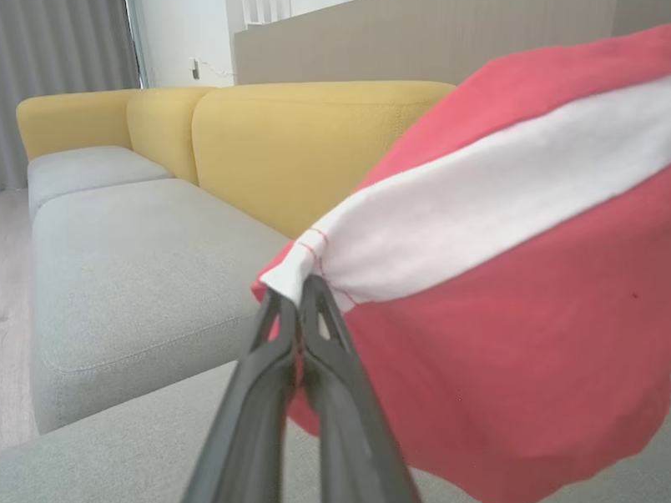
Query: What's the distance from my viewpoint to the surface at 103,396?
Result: About 554 mm.
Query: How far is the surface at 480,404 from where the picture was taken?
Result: Estimated at 120 mm.
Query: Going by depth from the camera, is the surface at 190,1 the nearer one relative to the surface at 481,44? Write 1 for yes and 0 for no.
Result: 0
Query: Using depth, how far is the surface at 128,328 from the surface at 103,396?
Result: Looks like 107 mm.
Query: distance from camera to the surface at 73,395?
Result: 543 mm or so.
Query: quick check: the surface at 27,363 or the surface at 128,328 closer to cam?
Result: The closer one is the surface at 128,328.
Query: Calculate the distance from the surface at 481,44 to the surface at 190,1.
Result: That's roughly 1799 mm.
